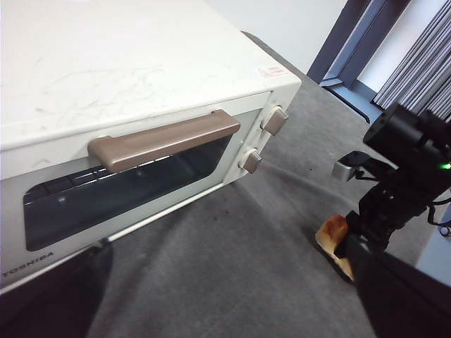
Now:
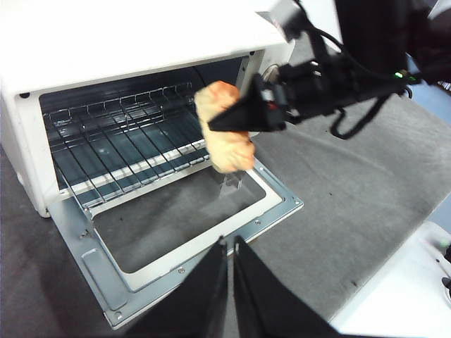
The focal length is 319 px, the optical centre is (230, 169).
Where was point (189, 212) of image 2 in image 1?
[172, 277]
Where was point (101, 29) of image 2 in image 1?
[78, 61]
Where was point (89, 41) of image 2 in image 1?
[63, 78]
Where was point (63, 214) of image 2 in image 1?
hidden
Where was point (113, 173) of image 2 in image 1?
[78, 235]
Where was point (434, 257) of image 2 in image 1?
hidden
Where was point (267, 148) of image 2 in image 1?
[253, 190]
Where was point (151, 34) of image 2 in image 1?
[143, 71]
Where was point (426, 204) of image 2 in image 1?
[413, 253]
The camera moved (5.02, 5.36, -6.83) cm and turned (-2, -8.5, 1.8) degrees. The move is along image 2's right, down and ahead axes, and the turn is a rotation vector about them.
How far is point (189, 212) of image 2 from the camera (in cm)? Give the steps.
In image 1: (172, 277)
Lens distortion: small
Without the rotation = (172, 277) rotated by (2, 8.5, -1.8) degrees = (223, 264)
Shift in y = 264 - 212 = 52 px
Pixels from centre = 264 - 169 = 95 px
Depth = (focal length * move down - pixels from centre * move ahead) / shift = (319 * 5.36 - 95 * (-6.83)) / 52 = (1709.84 - (-648.85)) / 52 = 2358.69 / 52 = 45.4 cm
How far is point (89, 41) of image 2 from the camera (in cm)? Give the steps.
In image 1: (63, 78)
Lens distortion: small
Without the rotation = (63, 78) rotated by (2, 8.5, -1.8) degrees = (115, 76)
Shift in y = 76 - 41 = 35 px
Pixels from centre = 76 - 169 = -93 px
Depth = (focal length * move down - pixels from centre * move ahead) / shift = (319 * 5.36 - (-93) * (-6.83)) / 35 = (1709.84 - 635.19) / 35 = 1074.65 / 35 = 30.7 cm
